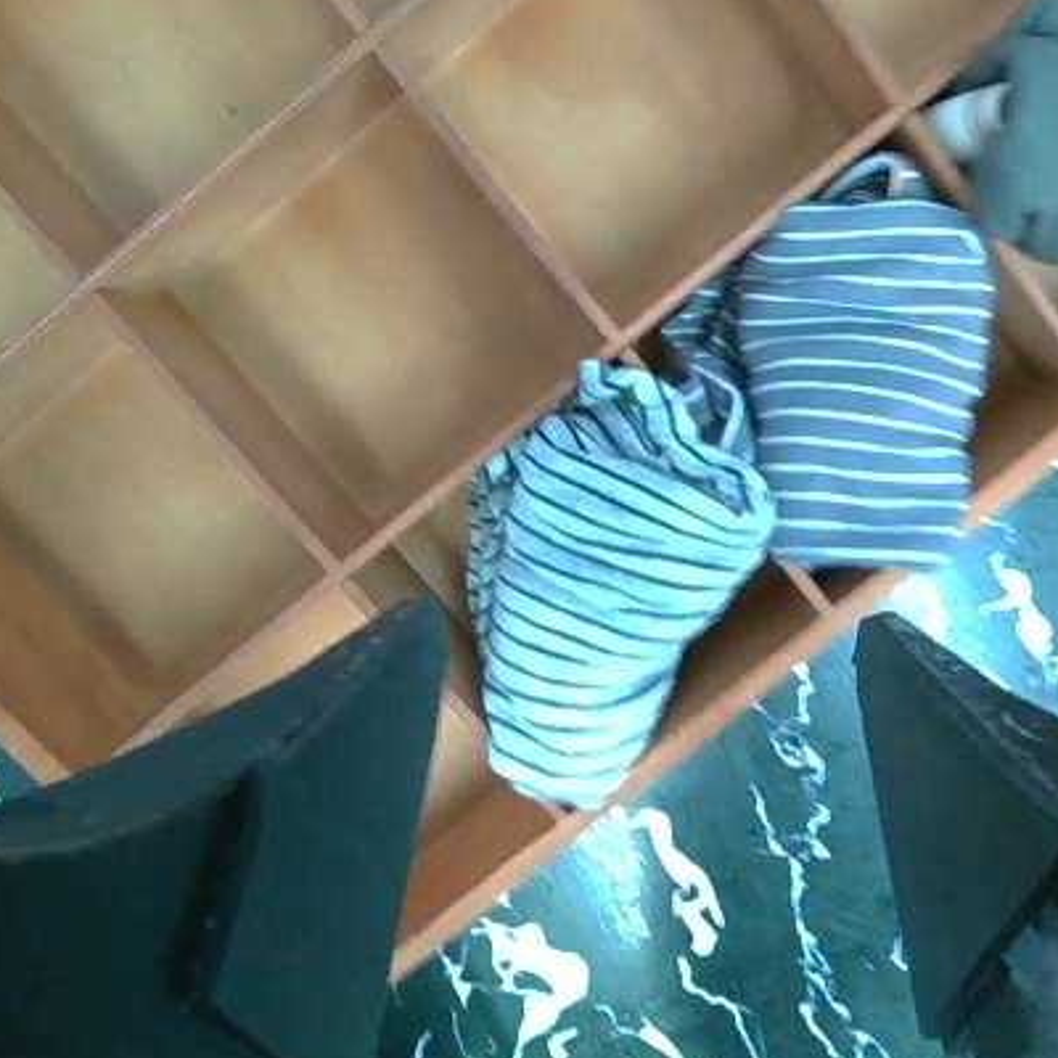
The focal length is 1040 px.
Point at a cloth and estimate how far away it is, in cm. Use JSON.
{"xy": [622, 522], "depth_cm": 23.3}
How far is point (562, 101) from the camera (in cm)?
26.4
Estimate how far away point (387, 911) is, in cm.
13.7
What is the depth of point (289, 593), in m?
0.282
